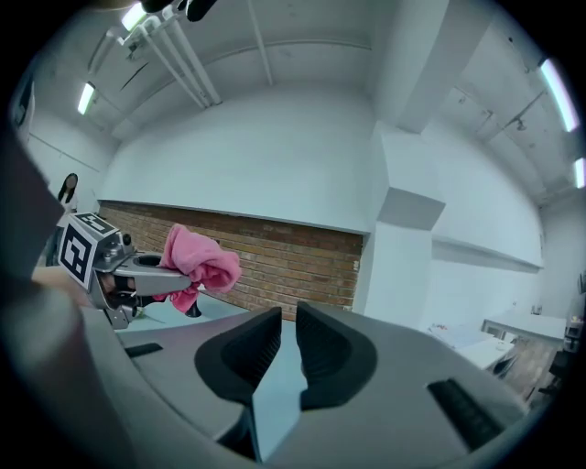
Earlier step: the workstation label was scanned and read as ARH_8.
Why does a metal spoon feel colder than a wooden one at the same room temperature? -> Metal conducts heat away from your skin faster than wood does.
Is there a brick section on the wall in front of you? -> Yes, there is.
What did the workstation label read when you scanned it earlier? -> ARH_8
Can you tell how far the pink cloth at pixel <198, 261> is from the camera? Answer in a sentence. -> That's 5.4 inches.
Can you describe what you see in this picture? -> A wide-angle view of a white-walled room with a brick section shows a gripper's black fingers in front and another gripper on the left holding a pink cloth, with a person in the background.
